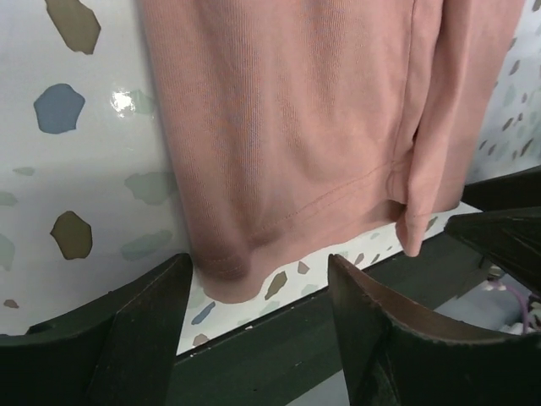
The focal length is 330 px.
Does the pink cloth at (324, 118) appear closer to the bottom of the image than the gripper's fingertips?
no

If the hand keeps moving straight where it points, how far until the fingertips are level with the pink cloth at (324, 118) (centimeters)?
5.5

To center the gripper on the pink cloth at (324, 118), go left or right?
right

